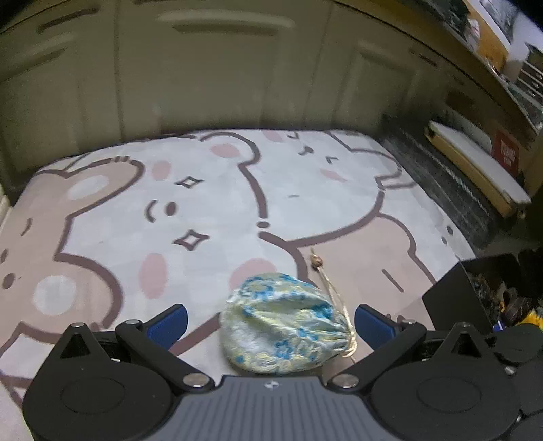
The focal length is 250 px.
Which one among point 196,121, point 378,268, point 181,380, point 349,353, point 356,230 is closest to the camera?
point 181,380

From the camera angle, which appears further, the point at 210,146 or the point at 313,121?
the point at 313,121

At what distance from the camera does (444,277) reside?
22.3 cm

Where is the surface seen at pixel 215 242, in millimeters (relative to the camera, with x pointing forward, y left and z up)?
(259, 57, 5)

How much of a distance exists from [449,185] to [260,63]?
0.41m

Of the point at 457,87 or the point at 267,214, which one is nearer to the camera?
the point at 267,214

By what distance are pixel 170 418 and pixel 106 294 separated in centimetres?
20.1

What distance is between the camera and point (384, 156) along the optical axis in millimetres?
482

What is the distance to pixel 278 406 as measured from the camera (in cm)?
5.2

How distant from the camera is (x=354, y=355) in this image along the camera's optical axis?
203 millimetres

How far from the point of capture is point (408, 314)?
240mm

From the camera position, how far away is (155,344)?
8.0cm

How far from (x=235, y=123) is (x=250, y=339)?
0.40m

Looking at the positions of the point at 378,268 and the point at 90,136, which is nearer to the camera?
the point at 378,268

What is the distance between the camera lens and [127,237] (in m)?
0.24

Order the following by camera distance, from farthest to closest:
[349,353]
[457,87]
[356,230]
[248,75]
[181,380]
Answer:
[457,87] → [248,75] → [356,230] → [349,353] → [181,380]

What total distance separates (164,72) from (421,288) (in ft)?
1.59

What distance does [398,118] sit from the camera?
48.7cm

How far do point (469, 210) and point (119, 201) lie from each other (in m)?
0.55

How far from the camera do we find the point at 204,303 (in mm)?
214

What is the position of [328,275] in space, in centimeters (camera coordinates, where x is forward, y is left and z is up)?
(25.7, -6.0, -2.9)

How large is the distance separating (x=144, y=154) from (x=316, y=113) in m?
0.34

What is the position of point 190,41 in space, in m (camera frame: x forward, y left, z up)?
(0.281, 0.124, 0.318)
